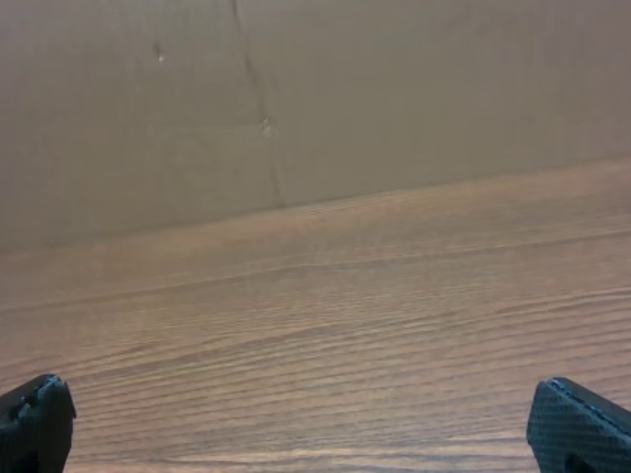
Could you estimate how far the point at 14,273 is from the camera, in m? About 0.629 m
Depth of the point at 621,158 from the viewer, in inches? About 23.0 in
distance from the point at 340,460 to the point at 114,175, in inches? About 19.1 in
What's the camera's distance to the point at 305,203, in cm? About 64.1 cm
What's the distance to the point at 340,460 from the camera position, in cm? About 29.8 cm
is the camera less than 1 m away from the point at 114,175 Yes
